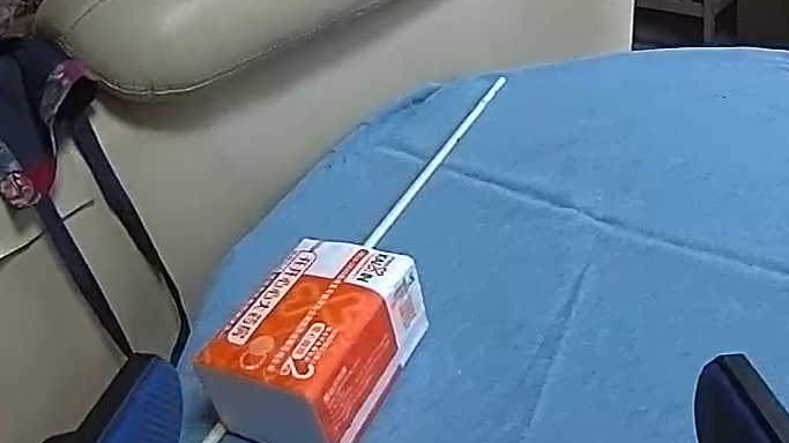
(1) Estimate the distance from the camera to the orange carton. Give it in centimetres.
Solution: 37.3 cm
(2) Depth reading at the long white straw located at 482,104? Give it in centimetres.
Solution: 79.8 cm
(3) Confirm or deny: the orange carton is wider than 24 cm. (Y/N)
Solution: N
